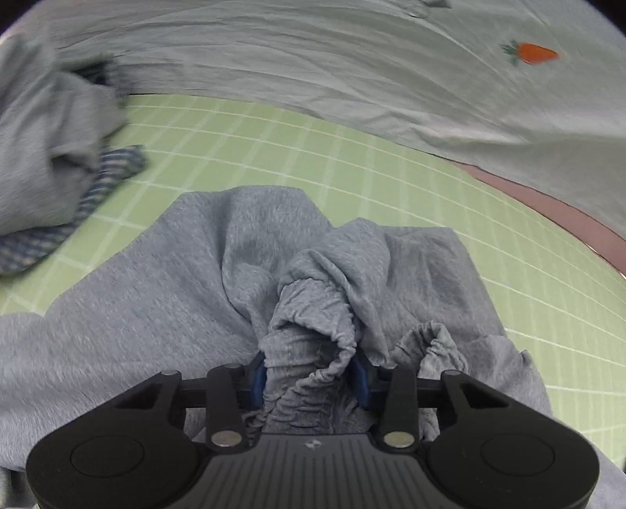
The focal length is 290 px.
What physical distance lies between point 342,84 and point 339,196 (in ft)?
0.55

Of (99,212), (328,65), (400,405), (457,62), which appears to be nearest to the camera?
(400,405)

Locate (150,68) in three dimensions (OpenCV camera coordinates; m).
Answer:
(-0.227, -0.297, 0.274)

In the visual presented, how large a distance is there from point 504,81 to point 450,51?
2.82 inches

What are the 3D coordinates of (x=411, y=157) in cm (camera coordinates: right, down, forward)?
(11.2, -14.4, 30.2)

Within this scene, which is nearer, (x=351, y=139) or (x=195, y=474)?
(x=195, y=474)

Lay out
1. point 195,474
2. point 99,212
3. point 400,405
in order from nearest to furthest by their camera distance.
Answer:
point 195,474 < point 400,405 < point 99,212

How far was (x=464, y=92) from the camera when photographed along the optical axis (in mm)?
249

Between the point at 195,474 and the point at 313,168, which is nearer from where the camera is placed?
the point at 195,474

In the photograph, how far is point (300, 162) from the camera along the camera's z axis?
0.839ft

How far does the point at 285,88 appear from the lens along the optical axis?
0.964 feet

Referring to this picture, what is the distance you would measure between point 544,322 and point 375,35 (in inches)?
13.63

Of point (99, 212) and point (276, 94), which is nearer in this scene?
point (99, 212)

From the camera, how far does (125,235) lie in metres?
0.18

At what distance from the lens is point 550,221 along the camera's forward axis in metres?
0.33

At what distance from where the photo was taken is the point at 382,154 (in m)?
0.29

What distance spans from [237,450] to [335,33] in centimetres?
36.7

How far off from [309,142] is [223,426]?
10.97 inches

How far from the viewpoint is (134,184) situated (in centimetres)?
20.7

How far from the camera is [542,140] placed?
25.3 centimetres

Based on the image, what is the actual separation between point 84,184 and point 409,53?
34.5 cm

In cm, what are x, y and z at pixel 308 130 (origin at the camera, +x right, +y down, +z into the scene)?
(-0.6, -16.5, 28.9)

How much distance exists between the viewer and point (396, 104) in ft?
0.95
